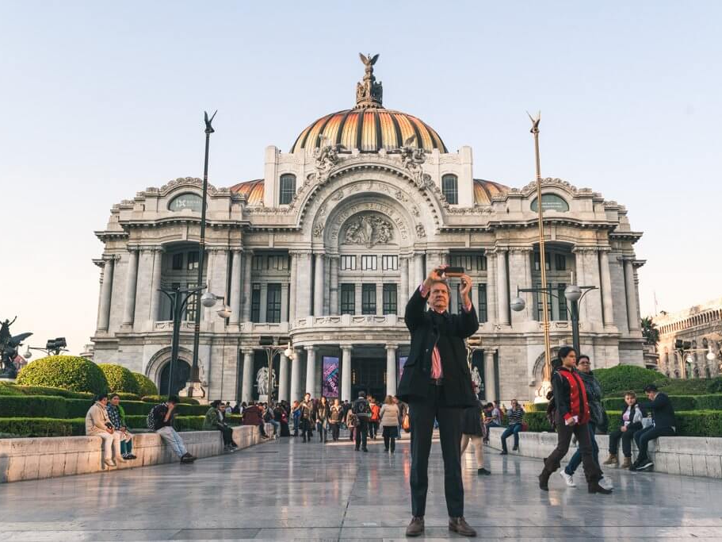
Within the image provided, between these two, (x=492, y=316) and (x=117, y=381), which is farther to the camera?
(x=492, y=316)

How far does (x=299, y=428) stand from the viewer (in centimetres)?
3624

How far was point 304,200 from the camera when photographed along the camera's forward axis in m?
55.2

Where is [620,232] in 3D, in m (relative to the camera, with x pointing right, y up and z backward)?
(22.72, 3.40, -59.19)

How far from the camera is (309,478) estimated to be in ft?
40.1

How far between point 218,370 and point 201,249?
19.9 metres

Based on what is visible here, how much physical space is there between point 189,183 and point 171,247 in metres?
5.44

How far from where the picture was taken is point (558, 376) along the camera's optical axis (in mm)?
9960

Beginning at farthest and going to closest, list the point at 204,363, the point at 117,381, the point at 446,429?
the point at 204,363 > the point at 117,381 > the point at 446,429

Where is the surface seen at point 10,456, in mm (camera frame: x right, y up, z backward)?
(-6252, -3311, -12341)

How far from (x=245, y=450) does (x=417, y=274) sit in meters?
32.5

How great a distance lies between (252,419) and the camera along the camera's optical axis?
29.9 metres

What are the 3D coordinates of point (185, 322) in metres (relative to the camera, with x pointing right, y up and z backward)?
(-13.58, -3.98, -53.07)

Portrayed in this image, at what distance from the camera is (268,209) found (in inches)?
2239

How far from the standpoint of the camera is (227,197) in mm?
55698

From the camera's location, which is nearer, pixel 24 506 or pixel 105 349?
pixel 24 506

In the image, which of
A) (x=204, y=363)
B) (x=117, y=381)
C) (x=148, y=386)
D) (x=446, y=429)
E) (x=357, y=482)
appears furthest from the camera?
(x=204, y=363)

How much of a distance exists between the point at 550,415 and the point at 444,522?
466 cm

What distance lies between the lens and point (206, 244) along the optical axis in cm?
5498

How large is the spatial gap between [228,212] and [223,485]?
151ft

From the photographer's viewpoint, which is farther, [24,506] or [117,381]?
[117,381]

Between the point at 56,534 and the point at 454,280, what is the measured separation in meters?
49.3

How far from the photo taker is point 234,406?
5082 centimetres
